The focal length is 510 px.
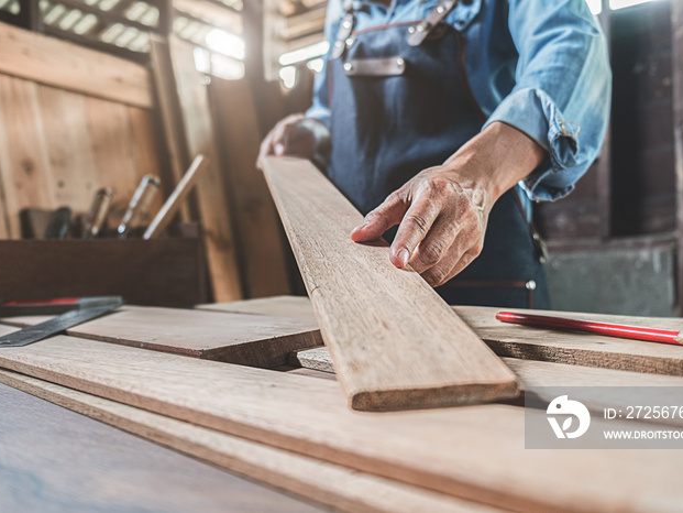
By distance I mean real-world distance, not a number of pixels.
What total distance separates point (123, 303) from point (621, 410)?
47.3 inches

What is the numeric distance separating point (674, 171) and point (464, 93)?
241 centimetres

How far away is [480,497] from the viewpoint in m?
0.27

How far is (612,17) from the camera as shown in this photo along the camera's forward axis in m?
3.08

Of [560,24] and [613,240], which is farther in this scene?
[613,240]

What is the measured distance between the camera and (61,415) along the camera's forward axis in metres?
0.47

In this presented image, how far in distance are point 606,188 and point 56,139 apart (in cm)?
310

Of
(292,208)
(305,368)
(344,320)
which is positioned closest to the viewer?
(344,320)

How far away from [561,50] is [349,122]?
0.61 metres

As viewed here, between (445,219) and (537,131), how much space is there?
12.3 inches

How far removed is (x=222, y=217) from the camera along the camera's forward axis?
3.04 metres

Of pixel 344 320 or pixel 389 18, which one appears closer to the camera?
pixel 344 320

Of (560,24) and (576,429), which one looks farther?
(560,24)

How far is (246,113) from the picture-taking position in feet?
10.7

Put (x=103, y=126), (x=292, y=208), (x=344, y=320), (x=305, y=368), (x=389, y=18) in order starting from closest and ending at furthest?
(x=344, y=320) < (x=305, y=368) < (x=292, y=208) < (x=389, y=18) < (x=103, y=126)

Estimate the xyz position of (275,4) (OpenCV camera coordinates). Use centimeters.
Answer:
(-51, -196, 395)

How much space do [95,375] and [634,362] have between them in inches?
21.3

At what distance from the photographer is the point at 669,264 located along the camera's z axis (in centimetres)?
289

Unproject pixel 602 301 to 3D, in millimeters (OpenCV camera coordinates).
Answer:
(1634, 279, 3140)

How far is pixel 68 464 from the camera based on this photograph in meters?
0.36

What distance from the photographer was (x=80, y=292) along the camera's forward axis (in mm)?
1361

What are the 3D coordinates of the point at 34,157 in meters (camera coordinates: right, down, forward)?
(-1.43, -0.46, 2.39)

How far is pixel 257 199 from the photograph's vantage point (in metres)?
3.15
